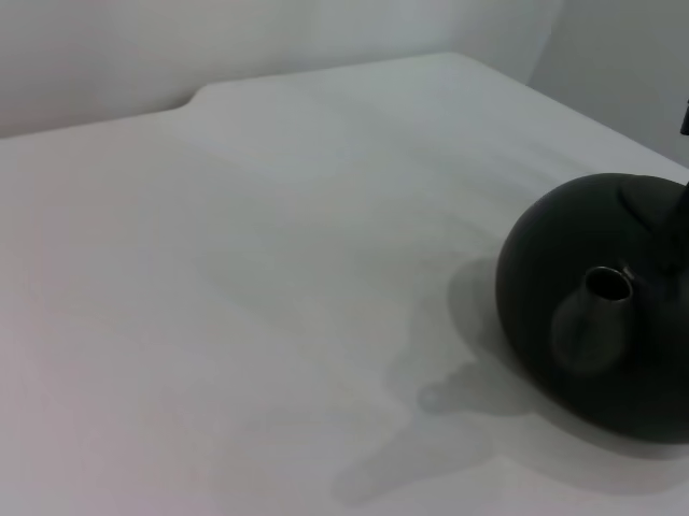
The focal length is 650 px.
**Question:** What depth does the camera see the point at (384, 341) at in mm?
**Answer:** 311 mm

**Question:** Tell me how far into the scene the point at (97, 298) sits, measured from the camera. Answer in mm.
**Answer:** 285 mm

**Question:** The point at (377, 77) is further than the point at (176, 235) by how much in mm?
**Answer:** 293 mm

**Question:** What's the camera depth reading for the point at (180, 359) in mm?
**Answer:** 269 mm

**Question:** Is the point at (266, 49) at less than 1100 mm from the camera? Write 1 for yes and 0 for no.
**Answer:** 1

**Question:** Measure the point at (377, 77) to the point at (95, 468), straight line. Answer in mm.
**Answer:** 492 mm

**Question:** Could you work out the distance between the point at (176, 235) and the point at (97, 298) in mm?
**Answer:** 63 mm

